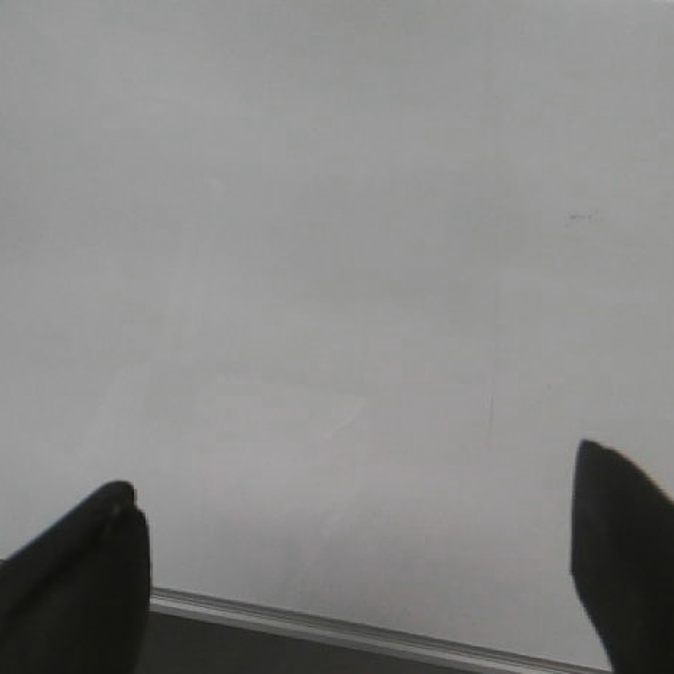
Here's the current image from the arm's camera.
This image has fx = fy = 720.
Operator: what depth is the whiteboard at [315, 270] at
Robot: 0.317 metres
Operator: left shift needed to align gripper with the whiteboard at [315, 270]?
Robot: yes
